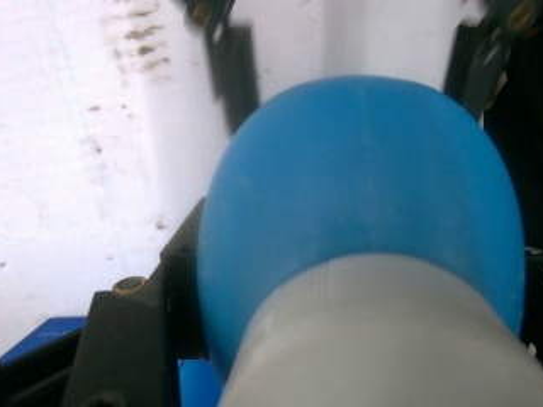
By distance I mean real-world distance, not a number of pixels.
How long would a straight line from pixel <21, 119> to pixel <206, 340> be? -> Roughly 286 millimetres
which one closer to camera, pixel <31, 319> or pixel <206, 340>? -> Pixel <206, 340>
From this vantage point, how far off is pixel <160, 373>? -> Roughly 62 millimetres
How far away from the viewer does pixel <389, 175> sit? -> Roughly 77 millimetres
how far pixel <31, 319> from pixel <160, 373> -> Roughly 365 millimetres
